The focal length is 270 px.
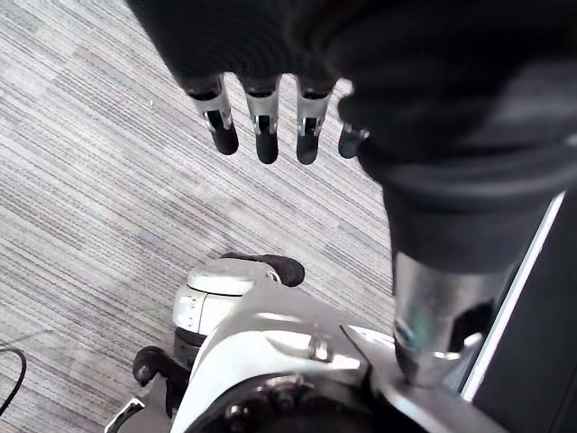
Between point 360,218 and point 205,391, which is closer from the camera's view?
point 205,391

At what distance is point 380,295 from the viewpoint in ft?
2.00

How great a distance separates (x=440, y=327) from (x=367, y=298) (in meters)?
0.55

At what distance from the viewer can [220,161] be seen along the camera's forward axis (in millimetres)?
561

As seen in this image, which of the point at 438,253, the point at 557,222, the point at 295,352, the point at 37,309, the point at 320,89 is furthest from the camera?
the point at 557,222

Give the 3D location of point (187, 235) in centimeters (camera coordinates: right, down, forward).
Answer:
(-21.4, 2.4, 53.8)

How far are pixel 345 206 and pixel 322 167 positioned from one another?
10.1 cm

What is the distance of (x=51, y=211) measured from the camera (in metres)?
0.50

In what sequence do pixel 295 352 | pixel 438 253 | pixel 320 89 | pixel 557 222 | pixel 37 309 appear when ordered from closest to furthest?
pixel 438 253 → pixel 295 352 → pixel 320 89 → pixel 37 309 → pixel 557 222

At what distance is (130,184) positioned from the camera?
52.5 cm

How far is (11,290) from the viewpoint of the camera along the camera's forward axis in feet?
1.56

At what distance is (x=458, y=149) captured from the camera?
5.0cm

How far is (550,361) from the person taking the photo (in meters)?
0.52

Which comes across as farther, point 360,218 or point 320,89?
point 360,218

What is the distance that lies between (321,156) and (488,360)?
505 millimetres

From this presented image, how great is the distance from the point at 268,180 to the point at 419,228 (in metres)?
0.53

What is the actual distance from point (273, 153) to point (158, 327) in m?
0.47

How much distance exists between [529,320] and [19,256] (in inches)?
36.96

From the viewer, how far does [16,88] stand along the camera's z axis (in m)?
0.50

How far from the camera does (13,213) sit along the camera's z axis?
0.48m

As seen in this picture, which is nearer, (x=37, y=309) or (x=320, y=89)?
(x=320, y=89)

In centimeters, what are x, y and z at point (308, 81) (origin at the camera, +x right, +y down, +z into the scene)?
(0.5, -6.1, 11.7)

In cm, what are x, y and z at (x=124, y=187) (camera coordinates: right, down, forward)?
(-32.7, -7.0, 52.3)
